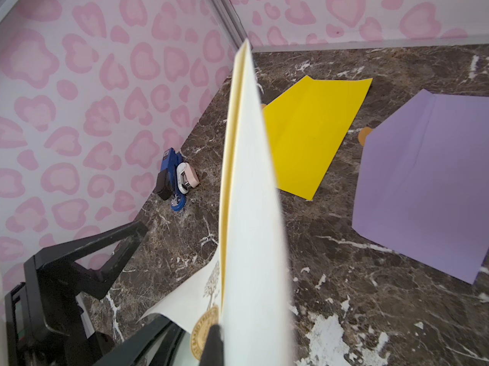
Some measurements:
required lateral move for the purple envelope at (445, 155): Right
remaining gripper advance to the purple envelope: 9.8 inches
